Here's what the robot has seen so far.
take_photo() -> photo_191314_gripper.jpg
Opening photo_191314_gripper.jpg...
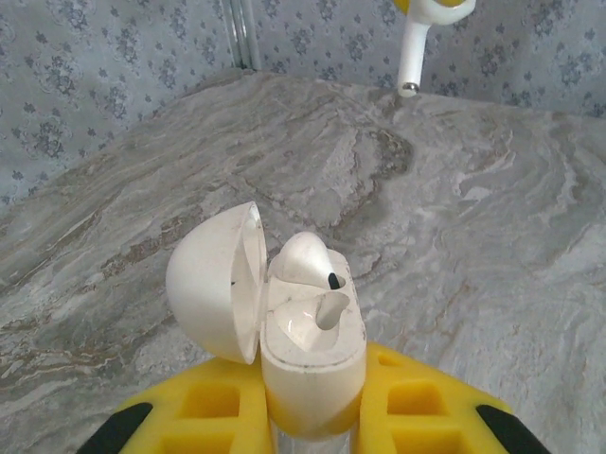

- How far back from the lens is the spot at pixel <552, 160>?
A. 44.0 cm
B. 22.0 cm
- A.
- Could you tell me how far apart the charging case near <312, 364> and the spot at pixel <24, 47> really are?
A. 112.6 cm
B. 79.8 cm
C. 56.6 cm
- C.
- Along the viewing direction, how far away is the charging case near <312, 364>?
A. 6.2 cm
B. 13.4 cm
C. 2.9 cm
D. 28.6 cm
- A.
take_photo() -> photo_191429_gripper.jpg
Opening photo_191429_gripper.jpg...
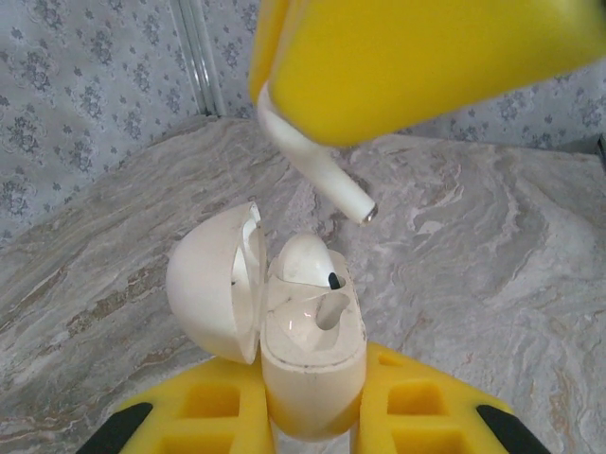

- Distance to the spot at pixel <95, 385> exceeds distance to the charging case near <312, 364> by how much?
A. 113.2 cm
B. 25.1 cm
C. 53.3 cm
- B.
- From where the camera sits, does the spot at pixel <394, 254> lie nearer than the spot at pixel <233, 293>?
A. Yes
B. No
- B.
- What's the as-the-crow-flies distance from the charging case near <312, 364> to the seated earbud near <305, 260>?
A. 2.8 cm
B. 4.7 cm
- A.
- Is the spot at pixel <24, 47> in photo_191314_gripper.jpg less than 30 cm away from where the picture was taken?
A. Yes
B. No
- B.
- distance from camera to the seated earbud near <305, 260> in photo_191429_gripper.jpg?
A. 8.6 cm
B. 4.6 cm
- A.
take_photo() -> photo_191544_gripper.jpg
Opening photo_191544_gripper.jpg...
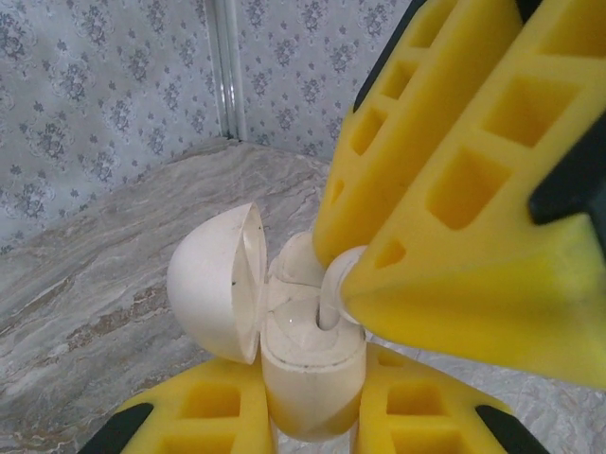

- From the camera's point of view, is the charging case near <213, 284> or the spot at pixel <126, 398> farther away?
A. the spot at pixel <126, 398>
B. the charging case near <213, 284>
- A.
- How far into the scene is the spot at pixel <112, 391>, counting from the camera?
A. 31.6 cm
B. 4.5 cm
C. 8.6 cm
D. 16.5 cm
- A.
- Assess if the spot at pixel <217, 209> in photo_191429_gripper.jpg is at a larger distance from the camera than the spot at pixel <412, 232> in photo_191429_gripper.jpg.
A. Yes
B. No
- A.
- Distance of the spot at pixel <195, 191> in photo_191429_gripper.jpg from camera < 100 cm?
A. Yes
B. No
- A.
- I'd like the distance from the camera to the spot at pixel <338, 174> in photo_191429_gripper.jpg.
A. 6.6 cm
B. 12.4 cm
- A.
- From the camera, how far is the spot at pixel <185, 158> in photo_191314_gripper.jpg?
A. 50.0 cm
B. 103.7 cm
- A.
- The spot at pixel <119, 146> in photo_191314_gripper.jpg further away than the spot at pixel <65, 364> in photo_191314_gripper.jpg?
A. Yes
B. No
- A.
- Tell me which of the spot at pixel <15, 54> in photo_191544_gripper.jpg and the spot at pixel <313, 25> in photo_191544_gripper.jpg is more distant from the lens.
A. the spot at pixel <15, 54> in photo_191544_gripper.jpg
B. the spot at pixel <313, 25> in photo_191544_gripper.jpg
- B.
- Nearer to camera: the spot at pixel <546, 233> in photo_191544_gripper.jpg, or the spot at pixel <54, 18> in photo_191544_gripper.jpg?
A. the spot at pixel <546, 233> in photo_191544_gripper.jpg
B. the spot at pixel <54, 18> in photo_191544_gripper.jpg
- A.
